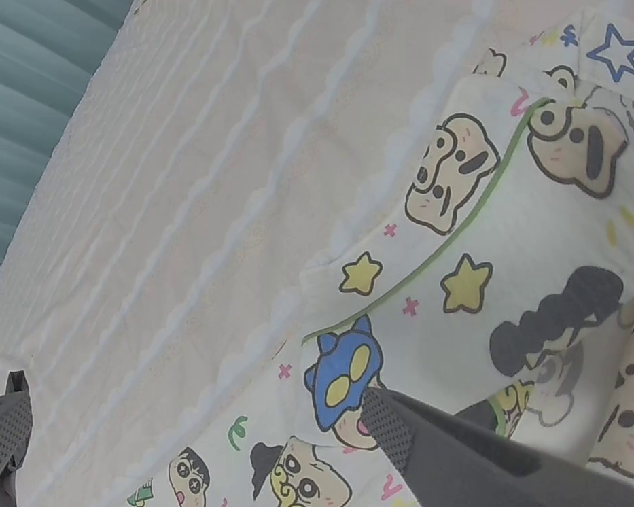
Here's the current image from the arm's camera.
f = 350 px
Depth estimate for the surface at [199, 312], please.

25.6 cm.

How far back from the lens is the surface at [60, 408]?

34.4 cm.

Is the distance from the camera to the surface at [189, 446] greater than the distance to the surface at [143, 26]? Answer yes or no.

No.

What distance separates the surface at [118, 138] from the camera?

49.2 cm.

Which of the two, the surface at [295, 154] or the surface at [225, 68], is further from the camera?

The surface at [225, 68].

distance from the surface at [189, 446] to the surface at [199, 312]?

9.8 cm.

